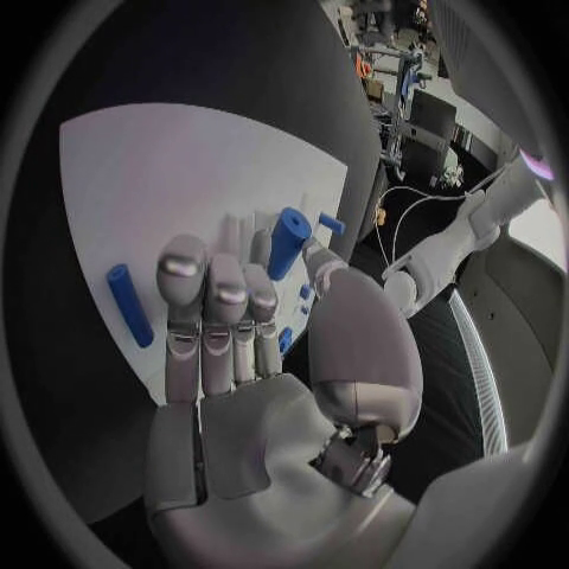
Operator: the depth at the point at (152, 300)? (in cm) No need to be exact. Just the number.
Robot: 10
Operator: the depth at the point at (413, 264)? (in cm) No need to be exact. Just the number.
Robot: 32
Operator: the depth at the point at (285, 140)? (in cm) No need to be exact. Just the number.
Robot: 13
